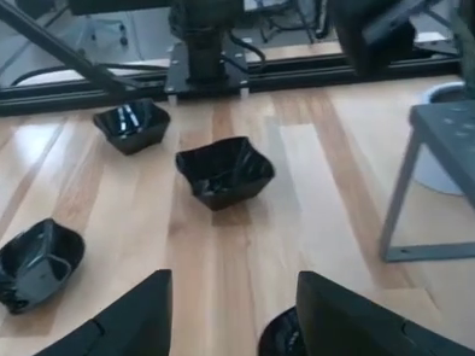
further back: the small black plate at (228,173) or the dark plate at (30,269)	the small black plate
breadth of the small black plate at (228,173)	3.3 inches
